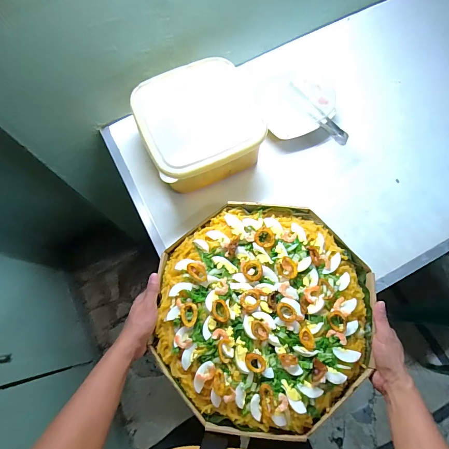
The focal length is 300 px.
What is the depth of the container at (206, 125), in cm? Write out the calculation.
Endpoints: (176, 68), (224, 178)
Physical span ≈ 23.4 cm
Span in the image = √((224 - 176)² + (178 - 68)²) = 120 px
Distance = focal length × physical span / span in the image = 300 × 23.4 / 120 = 58.5 cm
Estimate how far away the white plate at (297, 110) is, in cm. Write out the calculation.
Endpoints: (261, 106), (336, 106)
Physical span ≈ 15.8 cm
Span in the image = 336 - 261 = 75 px
Distance = focal length × physical span / span in the image = 300 × 15.8 / 75 = 63.2 cm
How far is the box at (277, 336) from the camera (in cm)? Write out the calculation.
Endpoints: (263, 204), (263, 439)
Physical span ≈ 38.7 cm
Span in the image = 439 - 204 = 235 px
Distance = focal length × physical span / span in the image = 300 × 38.7 / 235 = 49.4 cm
